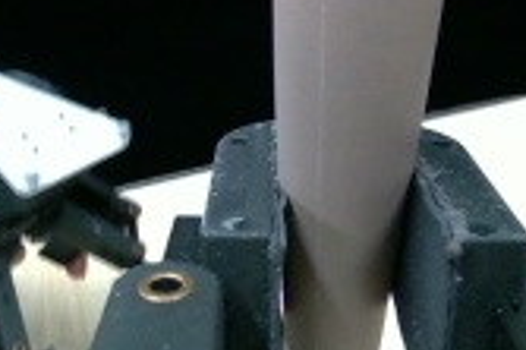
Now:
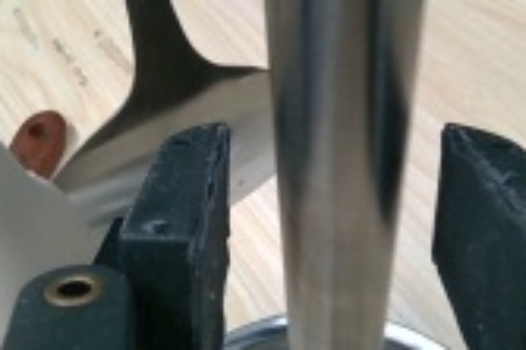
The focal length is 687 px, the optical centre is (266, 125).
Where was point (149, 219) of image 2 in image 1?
on the gripper
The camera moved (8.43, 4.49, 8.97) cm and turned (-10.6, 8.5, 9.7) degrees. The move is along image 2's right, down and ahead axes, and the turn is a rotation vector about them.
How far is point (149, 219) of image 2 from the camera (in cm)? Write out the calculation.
In image 1: it moves with the camera, so can't triangulate
Depth ≈ 7.3 cm
